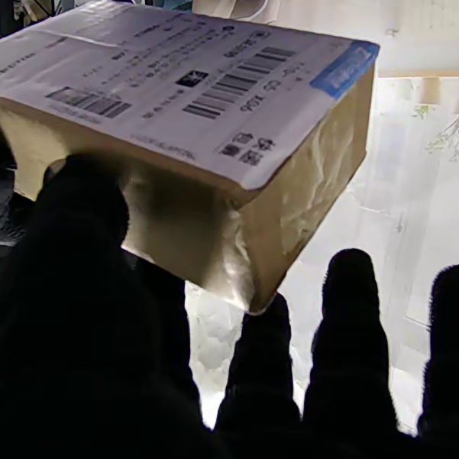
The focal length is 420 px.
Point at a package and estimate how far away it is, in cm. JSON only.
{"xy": [217, 106], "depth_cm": 11.1}
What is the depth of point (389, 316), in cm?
65.8
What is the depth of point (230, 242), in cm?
10.0
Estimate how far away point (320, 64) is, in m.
0.12
